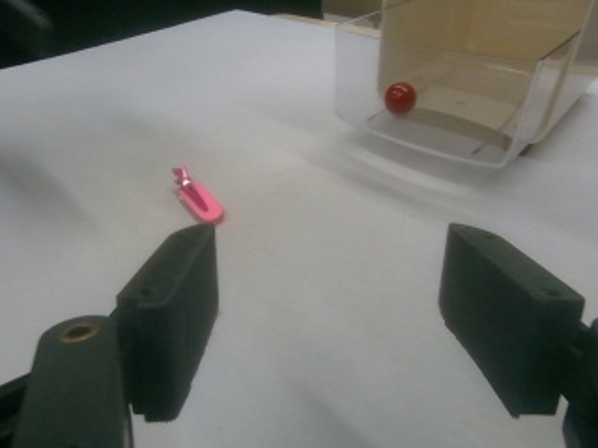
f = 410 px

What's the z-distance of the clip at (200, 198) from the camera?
approx. 25.2 cm
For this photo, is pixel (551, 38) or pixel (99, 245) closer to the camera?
pixel (99, 245)
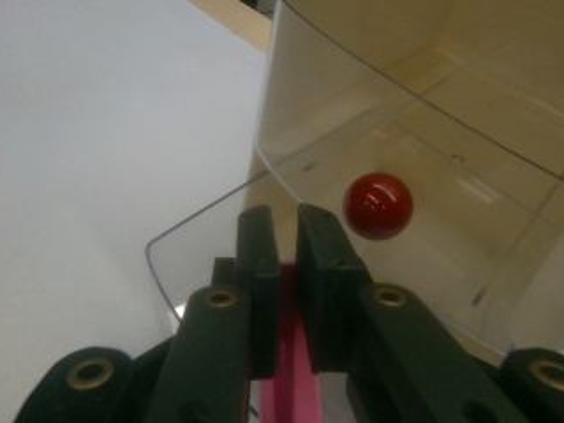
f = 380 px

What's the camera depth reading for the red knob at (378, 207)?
approx. 9.8 cm
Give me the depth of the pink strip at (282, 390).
approx. 8.5 cm
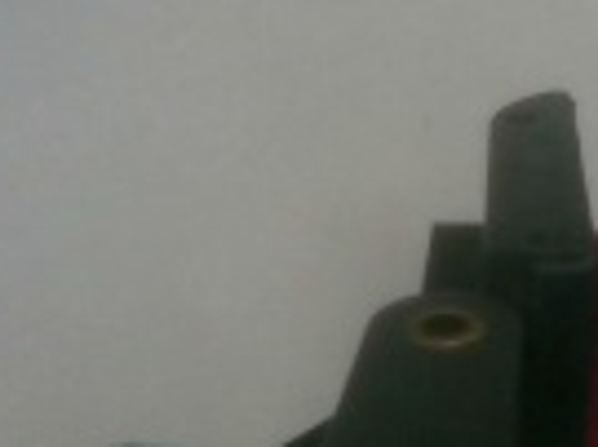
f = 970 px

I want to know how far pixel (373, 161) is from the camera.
approx. 16.3 cm
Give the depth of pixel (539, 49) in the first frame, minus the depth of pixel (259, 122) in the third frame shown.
18.1 cm
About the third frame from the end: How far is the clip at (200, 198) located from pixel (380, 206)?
approx. 11.1 cm
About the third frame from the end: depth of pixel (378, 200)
approx. 25.4 cm
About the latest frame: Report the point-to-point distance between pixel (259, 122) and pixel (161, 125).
approx. 1.7 cm
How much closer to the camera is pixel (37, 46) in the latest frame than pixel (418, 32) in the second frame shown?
3.5 cm
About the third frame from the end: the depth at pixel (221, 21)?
approx. 59.2 cm
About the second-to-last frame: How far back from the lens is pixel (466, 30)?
approx. 23.3 cm
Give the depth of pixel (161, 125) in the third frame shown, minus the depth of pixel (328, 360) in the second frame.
9.7 cm
